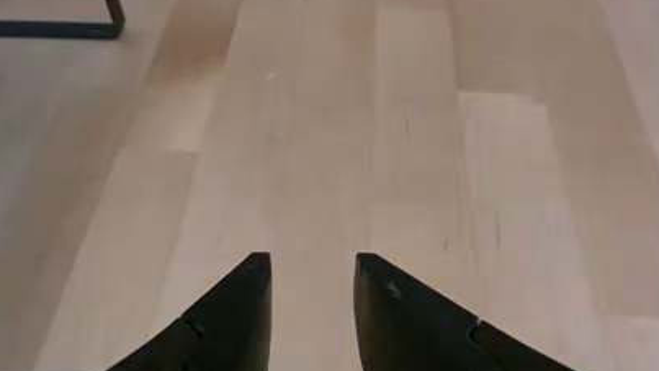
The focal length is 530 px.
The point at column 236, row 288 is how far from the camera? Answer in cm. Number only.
8.5
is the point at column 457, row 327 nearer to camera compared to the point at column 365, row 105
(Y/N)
Y
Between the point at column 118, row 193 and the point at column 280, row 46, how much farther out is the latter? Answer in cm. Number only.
7.1
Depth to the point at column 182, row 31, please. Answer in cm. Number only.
34.7
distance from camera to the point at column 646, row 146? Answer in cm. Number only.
29.5
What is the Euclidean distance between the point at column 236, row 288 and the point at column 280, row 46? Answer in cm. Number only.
27.5
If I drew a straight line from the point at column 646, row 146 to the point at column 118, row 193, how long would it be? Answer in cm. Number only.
27.6
